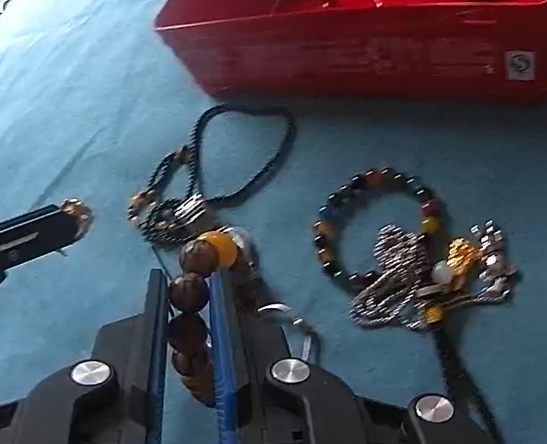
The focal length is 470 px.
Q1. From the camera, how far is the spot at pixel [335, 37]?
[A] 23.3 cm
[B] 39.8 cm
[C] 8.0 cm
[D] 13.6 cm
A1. [A] 23.3 cm

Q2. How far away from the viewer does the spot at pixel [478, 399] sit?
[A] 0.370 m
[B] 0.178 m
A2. [B] 0.178 m

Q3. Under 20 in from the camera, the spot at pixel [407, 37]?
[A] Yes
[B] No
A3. [A] Yes

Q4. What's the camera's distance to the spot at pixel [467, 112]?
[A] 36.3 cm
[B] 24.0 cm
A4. [B] 24.0 cm

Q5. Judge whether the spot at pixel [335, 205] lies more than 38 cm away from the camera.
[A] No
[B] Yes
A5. [A] No

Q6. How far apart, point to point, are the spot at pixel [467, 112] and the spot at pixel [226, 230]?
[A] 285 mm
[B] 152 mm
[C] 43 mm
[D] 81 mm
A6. [B] 152 mm

